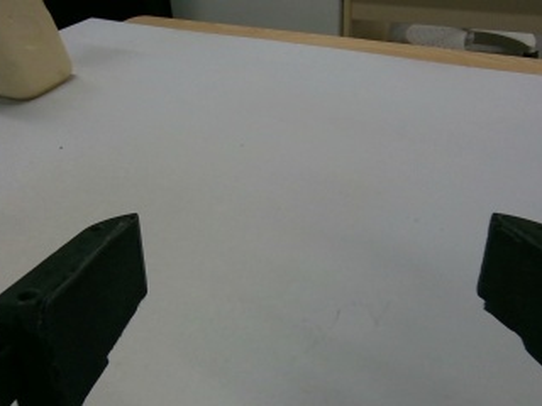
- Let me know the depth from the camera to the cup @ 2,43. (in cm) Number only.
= 36.2
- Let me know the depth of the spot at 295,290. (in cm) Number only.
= 19.2
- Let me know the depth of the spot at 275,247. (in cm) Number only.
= 21.5
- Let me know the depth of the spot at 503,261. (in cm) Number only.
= 8.3
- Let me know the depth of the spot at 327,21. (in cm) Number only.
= 142.8
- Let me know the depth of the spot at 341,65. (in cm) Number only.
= 39.2
